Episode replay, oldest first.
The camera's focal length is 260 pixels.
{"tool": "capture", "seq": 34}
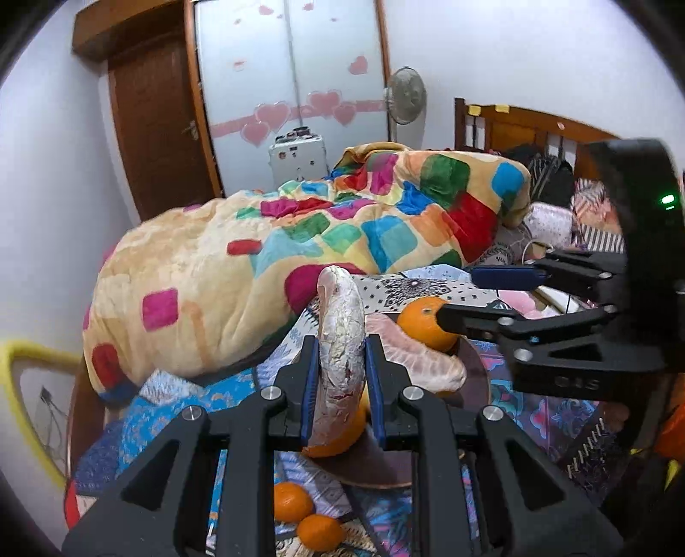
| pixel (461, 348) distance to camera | 9.5 in |
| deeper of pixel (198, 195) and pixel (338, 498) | pixel (198, 195) |
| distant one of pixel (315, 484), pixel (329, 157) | pixel (329, 157) |
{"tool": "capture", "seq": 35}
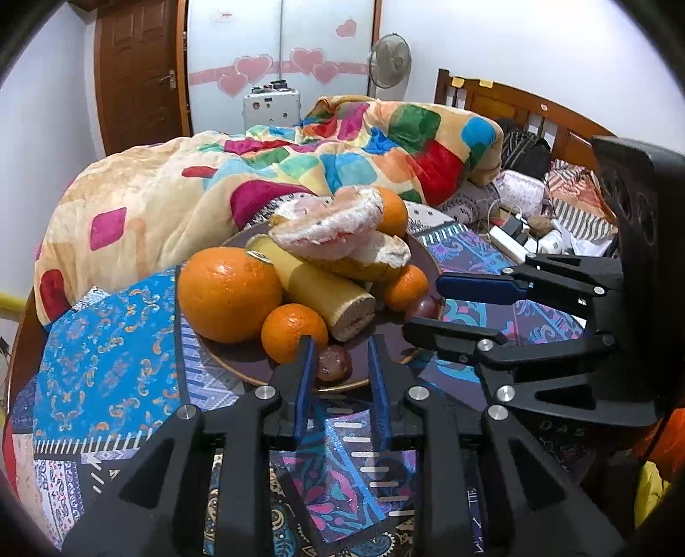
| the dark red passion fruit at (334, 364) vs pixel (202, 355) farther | pixel (202, 355) |
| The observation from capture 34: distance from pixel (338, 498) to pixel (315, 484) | 0.9 in |
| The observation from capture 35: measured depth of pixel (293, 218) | 7.0 in |
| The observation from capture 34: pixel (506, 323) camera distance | 4.3 in |
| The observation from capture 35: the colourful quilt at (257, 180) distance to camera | 15.2 in |
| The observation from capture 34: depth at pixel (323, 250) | 21.2 in |
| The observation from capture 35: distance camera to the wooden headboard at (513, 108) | 35.7 in |
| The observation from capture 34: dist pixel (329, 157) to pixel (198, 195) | 52.0 in |
